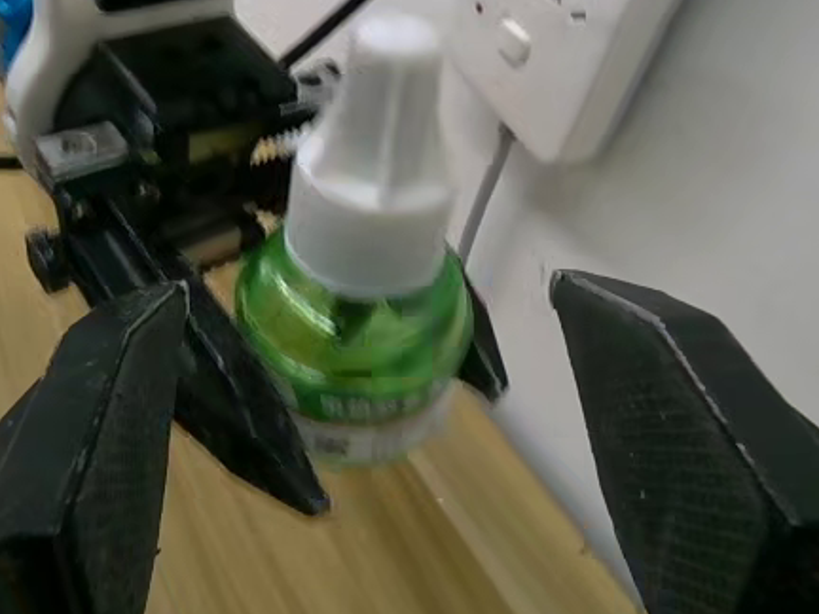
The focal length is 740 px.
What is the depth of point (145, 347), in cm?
8.4
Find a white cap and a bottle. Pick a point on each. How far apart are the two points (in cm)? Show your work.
White cap: pixel (368, 215), depth ≈ 11.2 cm
Bottle: pixel (351, 300), depth ≈ 12.4 cm
Gap in the image plane ≈ 1.4 cm
Depth gap = 12.4 - 11.2 = 1.2 cm
Distance = sqrt(gap in the image plane^2 + depth gap^2) = sqrt(1.4^2 + 1.2^2) = 1.8 cm
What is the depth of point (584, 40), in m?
0.256
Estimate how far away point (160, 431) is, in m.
0.089
